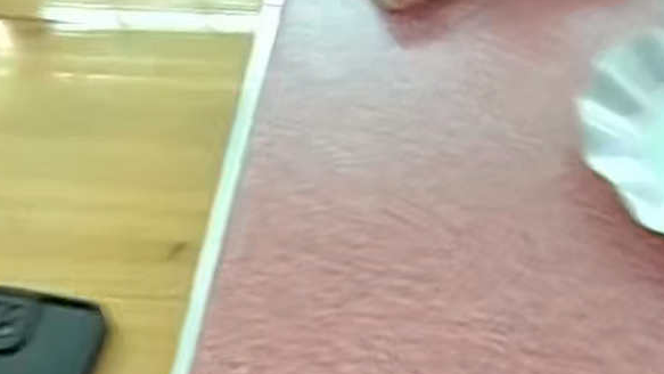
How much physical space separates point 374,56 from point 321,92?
0.050m

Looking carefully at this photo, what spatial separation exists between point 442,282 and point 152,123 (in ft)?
0.769

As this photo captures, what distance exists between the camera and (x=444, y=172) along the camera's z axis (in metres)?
0.503

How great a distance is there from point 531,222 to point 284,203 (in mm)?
140

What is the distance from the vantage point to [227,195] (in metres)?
0.496

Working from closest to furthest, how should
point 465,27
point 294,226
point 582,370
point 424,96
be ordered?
point 582,370, point 294,226, point 424,96, point 465,27

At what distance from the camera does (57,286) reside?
0.483m

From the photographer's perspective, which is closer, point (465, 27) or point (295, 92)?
point (295, 92)

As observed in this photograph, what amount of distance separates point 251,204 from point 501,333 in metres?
0.156

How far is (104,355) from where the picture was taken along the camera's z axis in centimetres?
45.8

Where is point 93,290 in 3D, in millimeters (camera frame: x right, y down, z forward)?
(-132, 57, 482)

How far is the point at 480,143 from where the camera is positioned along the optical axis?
0.517 metres

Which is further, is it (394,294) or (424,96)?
(424,96)

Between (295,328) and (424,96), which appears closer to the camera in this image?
(295,328)

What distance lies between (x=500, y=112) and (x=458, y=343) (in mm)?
166

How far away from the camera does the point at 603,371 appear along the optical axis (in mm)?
416

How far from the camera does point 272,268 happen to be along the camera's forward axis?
1.523ft

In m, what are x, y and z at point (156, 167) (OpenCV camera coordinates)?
(-0.113, -0.013, 0.550)

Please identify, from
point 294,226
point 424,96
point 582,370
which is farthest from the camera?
point 424,96

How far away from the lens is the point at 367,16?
59.5 centimetres

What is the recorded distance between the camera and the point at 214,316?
0.446 meters

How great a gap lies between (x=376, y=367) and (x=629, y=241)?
154mm

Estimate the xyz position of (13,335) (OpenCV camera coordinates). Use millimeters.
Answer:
(-168, 78, 460)
